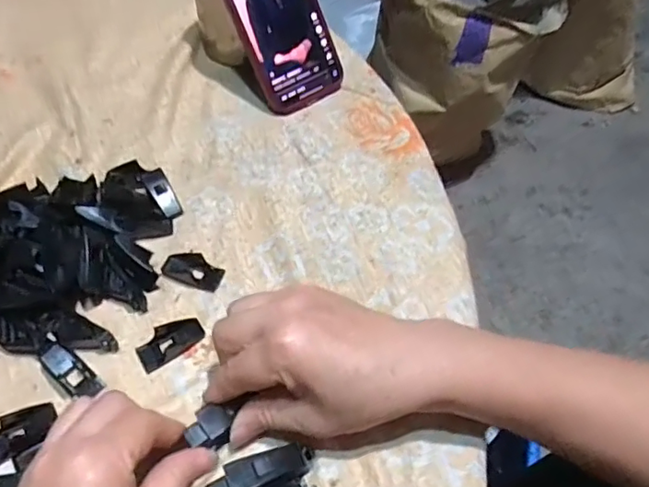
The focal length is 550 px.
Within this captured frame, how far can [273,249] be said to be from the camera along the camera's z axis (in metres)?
0.384

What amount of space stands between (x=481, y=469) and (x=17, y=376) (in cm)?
27.8

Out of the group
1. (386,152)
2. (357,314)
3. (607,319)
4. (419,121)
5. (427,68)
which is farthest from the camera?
(419,121)

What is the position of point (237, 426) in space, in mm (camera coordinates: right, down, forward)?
(-46, 98, 291)

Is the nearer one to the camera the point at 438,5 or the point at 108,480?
the point at 108,480

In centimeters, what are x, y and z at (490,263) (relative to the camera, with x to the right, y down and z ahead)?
(36.6, 4.5, 122.4)

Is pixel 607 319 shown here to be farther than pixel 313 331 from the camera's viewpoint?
Yes

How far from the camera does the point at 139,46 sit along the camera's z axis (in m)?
0.536

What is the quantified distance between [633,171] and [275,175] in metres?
1.188

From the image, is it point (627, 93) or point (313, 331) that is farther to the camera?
point (627, 93)

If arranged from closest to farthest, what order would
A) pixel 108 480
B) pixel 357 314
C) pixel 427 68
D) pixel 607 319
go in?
pixel 108 480 → pixel 357 314 → pixel 427 68 → pixel 607 319

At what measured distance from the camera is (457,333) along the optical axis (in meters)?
0.290

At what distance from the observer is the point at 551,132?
146.1 cm

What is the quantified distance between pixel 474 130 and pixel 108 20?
968 millimetres

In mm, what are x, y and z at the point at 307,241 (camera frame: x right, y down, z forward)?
(-13, -1, 390)

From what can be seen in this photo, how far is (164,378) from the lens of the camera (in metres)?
0.330

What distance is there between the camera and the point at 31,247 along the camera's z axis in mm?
340

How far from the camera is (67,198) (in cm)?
37.6

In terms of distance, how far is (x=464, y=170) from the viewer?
4.612ft

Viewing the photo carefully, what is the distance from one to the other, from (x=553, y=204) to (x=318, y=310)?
3.908 feet

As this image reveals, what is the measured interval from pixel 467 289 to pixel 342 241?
9.1 cm

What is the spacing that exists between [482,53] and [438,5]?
128mm

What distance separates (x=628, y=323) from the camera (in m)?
1.199
